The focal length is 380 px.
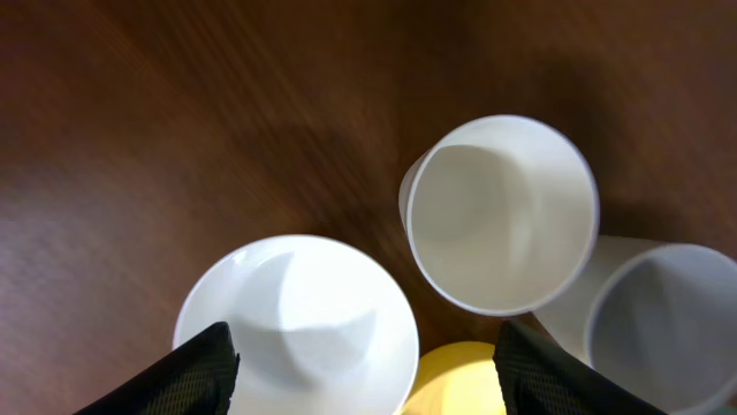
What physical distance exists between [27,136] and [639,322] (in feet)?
1.159

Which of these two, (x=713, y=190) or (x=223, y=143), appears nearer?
(x=223, y=143)

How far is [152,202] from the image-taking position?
215mm

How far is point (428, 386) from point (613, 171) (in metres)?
0.174

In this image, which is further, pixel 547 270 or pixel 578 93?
pixel 578 93

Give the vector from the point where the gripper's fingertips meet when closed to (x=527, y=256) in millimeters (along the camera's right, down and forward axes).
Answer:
(75, -11, 78)

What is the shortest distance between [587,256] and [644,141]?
137 millimetres

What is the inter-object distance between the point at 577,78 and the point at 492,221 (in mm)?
103

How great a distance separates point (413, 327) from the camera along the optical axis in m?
0.182

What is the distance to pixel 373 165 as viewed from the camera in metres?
0.222

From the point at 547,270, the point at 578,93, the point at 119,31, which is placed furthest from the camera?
the point at 578,93

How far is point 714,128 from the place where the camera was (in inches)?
9.29

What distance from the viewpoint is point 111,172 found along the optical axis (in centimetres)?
21.2

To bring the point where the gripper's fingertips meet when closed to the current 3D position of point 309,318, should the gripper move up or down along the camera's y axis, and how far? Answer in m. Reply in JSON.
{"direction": "down", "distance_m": 0.033}

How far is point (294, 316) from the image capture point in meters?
0.227

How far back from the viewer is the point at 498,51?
0.220 metres

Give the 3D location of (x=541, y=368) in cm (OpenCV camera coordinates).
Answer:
(3.5, 3.2, 7.4)

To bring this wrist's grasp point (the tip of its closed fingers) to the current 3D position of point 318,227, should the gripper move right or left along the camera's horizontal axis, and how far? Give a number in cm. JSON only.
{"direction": "left", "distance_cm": 3.0}

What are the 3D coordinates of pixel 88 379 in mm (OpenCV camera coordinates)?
(-170, 103, 223)

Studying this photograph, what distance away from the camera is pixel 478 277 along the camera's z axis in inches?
7.02

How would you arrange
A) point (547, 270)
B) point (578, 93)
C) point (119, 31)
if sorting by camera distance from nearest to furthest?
1. point (547, 270)
2. point (119, 31)
3. point (578, 93)

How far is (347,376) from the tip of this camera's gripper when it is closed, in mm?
153

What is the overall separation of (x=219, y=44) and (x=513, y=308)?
202 millimetres

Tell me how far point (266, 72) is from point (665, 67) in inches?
9.54

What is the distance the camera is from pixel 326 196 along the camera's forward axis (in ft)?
0.729

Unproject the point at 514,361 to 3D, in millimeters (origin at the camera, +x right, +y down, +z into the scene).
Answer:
(34, 36, 88)

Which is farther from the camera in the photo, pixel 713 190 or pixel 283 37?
pixel 713 190
